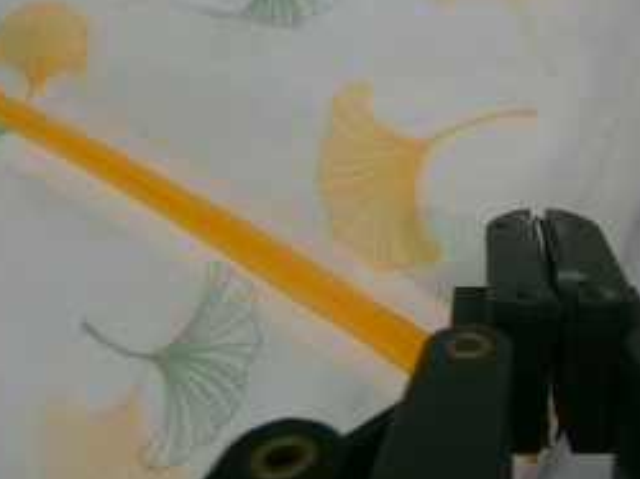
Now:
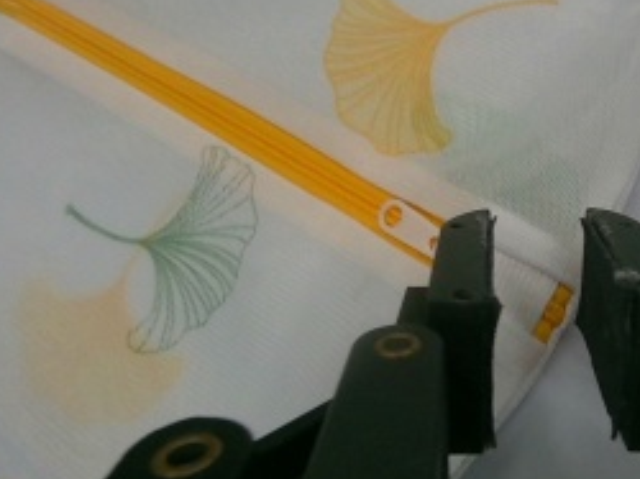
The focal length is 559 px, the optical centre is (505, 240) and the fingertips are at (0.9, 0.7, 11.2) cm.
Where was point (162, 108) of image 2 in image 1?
[169, 225]
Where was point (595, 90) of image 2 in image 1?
[573, 202]
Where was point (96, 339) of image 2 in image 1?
[110, 455]
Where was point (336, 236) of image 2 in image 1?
[334, 352]
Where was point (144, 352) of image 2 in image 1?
[155, 468]
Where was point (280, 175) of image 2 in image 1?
[280, 291]
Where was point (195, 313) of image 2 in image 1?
[204, 429]
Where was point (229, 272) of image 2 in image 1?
[235, 389]
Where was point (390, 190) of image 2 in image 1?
[384, 305]
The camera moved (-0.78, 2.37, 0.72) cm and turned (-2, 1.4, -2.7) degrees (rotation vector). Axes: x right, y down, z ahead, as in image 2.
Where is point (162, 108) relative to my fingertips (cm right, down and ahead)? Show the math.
Same point in image 1: (169, 225)
Lens distortion: small
Without the rotation = (169, 225) rotated by (2, -1.4, 2.7) degrees = (151, 189)
Shift in y = 189 - 108 = 81 px
Pixels from centre = 189 - 240 = -51 px
Depth = (focal length * move down - pixels from centre * move ahead) / shift = (559 * 2.37 - (-51) * 0.72) / 81 = (1324.83 - (-36.72)) / 81 = 1361.55 / 81 = 16.8 cm
Right of the camera = (x - centre x) * depth / focal length = (162 - 505) * 16.8 / 559 = -10.3 cm
Down from the camera = (y - centre y) * depth / focal length = (108 - 240) * 16.8 / 559 = -4.0 cm
Offset = (right, down, depth) - fingertips = (-10.3, -4.0, 16.8) - (0.9, 0.7, 11.2) = (-11.2, -4.7, 5.6) cm
Would the fingertips close on that exact spot? no
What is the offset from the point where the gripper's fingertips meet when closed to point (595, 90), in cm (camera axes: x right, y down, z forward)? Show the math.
Same point in image 1: (573, 202)
Lens distortion: small
Without the rotation = (573, 202) rotated by (2, -1.4, 2.7) degrees = (562, 185)
Shift in y = 185 - 90 = 95 px
Pixels from centre = 185 - 240 = -55 px
Depth = (focal length * move down - pixels from centre * move ahead) / shift = (559 * 2.37 - (-55) * 0.72) / 95 = (1324.83 - (-39.6)) / 95 = 1364.43 / 95 = 14.4 cm
Right of the camera = (x - centre x) * depth / focal length = (595 - 505) * 14.4 / 559 = 2.3 cm
Down from the camera = (y - centre y) * depth / focal length = (90 - 240) * 14.4 / 559 = -3.9 cm
Offset = (right, down, depth) - fingertips = (2.3, -3.9, 14.4) - (0.9, 0.7, 11.2) = (1.4, -4.6, 3.2) cm
Would the fingertips close on that exact spot? no
